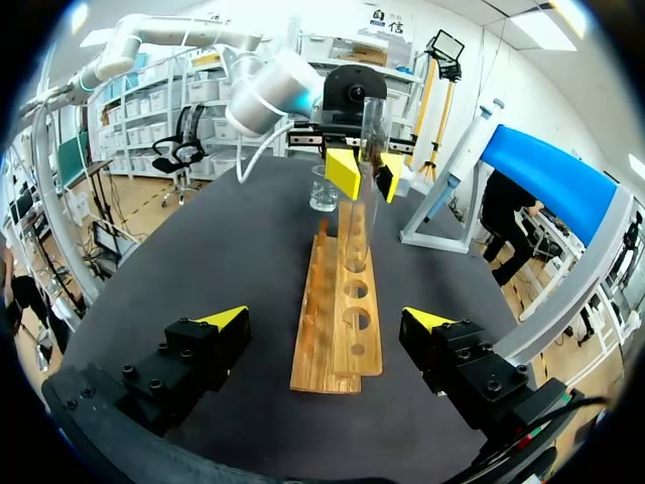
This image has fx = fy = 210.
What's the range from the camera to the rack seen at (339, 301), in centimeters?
16.5
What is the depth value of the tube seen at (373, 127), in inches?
5.1
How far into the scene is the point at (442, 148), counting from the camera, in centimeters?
203.5
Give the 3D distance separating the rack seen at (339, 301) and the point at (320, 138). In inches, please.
6.2
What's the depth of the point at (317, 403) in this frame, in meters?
0.157
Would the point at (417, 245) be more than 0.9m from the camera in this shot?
no
